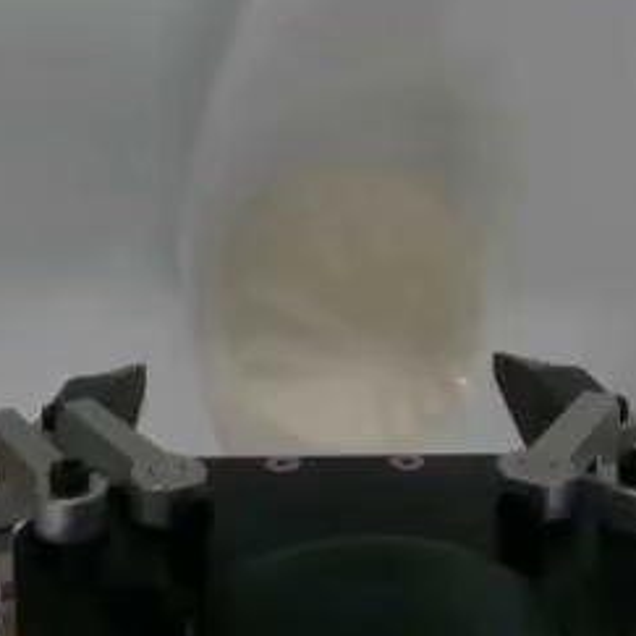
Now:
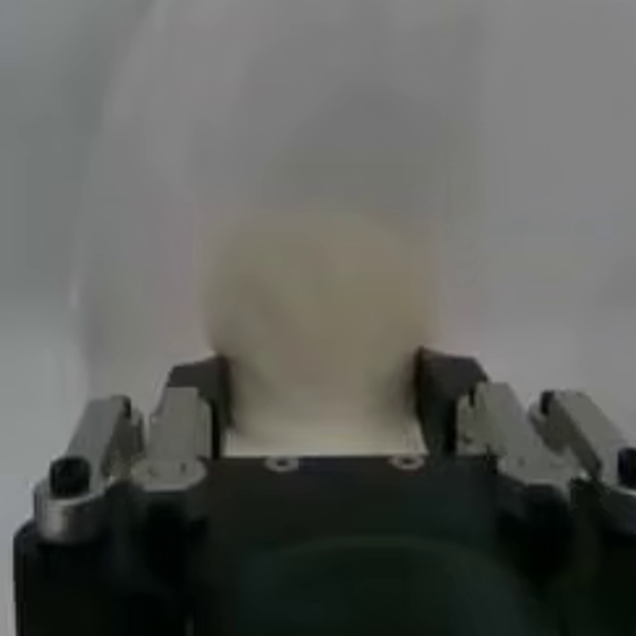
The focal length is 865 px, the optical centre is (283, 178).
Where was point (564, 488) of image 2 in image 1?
on the gripper
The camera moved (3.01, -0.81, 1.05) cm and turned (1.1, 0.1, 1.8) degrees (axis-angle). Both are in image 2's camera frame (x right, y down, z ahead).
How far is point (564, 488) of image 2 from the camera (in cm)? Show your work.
Match in image 1: it moves with the camera, so can't triangulate
Depth by eye ≈ 15.0 cm
